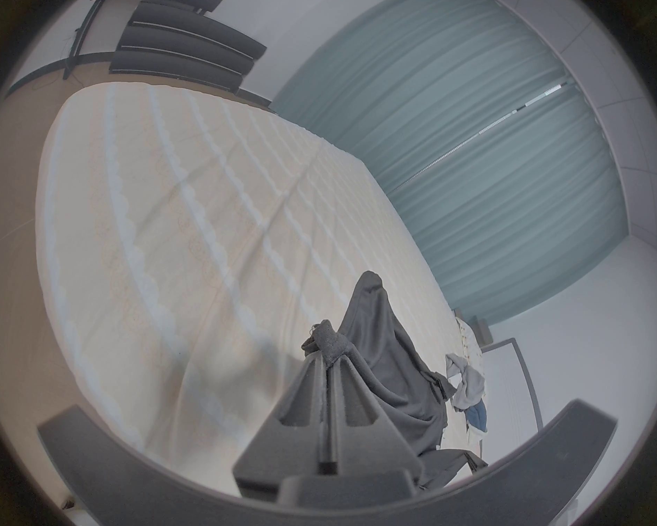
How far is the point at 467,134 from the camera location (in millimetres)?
1006

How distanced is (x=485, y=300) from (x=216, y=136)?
2.212 metres

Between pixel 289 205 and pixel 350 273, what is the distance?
0.162m

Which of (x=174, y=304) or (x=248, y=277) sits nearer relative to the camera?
(x=174, y=304)

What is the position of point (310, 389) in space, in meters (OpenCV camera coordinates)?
(-0.007, 0.051, 0.063)

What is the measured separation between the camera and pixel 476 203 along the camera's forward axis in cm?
117.6

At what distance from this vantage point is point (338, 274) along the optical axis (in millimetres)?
304

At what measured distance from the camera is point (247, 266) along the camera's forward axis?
184 millimetres

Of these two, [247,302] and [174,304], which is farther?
[247,302]

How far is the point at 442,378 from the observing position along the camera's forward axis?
42.9cm

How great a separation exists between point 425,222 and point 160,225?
5.446 feet

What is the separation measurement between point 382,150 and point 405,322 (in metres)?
1.468

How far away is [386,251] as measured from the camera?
1.843ft

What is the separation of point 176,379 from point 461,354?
4.462 feet

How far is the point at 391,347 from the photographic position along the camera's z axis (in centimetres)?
31.0

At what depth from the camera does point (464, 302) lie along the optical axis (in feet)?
5.066

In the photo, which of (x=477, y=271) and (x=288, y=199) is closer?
(x=288, y=199)

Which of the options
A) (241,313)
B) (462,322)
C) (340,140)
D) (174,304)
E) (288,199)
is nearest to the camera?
(174,304)

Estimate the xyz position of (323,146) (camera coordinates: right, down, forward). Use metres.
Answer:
(-0.017, -0.471, 0.649)

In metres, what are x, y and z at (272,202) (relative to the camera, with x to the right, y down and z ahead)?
(-0.085, -0.092, 0.257)

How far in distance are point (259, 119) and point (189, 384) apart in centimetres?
52.4

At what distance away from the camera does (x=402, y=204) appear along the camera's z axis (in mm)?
1456

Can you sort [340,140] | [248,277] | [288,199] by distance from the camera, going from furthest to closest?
[340,140], [288,199], [248,277]
